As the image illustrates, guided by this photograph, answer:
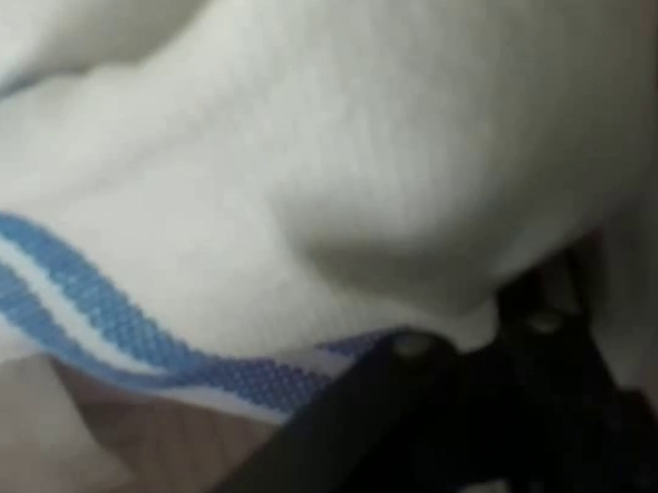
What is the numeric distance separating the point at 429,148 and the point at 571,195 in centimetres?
2.8

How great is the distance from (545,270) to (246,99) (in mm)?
57

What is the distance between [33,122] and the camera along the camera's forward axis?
0.449ft

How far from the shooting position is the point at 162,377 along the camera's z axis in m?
0.147

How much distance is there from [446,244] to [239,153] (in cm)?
3.2

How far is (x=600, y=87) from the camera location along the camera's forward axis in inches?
4.93

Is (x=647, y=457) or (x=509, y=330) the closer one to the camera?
(x=647, y=457)

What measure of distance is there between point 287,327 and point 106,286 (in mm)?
29

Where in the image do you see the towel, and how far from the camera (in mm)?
(370, 109), 118 mm

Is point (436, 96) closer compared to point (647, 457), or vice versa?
point (647, 457)

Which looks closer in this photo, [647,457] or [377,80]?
[647,457]

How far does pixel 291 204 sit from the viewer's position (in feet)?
0.409

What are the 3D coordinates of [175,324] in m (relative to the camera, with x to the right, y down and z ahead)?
(-0.022, 0.011, 0.139)

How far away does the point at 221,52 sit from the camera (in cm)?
12.0

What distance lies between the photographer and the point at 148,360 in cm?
14.3

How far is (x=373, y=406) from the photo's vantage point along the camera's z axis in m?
0.110

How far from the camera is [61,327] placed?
5.77 inches

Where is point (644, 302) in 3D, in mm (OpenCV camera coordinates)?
(56, 10, 152)
